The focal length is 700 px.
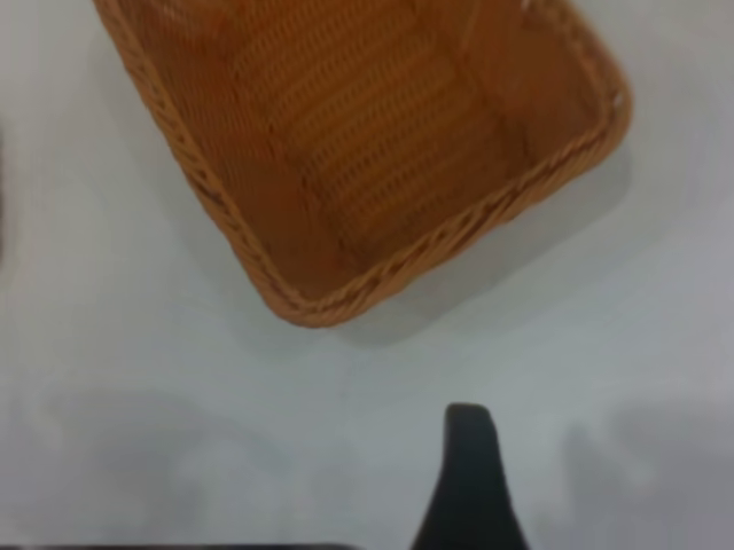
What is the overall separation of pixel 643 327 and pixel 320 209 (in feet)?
0.644

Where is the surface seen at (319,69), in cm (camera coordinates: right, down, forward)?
(-2.7, -13.5, 44.6)

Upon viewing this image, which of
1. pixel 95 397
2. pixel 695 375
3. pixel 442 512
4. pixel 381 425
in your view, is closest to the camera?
pixel 442 512

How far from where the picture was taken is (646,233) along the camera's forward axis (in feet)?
1.266

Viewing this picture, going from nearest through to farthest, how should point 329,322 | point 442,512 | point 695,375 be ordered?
point 442,512 → point 329,322 → point 695,375

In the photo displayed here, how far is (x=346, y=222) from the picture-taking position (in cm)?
42.3

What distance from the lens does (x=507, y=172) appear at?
0.404m

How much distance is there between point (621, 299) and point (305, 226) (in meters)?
0.182

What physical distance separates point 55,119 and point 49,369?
177mm

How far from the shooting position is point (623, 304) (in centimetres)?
38.1

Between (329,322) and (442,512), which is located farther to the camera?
(329,322)

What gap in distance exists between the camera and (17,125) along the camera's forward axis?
1.661ft

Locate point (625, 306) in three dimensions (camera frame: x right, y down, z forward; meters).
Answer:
(0.143, 0.014, 0.380)

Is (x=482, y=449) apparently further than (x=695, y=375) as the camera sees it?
No

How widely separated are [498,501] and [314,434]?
0.326 metres

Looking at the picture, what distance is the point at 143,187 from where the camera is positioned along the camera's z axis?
473 millimetres

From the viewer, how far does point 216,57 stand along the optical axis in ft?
1.502

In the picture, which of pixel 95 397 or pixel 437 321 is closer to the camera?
pixel 437 321

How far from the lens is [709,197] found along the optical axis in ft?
1.252

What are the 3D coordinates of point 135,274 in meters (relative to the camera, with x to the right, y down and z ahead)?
(-0.149, -0.004, 0.463)

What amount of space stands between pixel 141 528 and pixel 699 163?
388mm

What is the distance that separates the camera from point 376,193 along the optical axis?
421mm

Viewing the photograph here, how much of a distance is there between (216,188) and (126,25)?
0.120 m
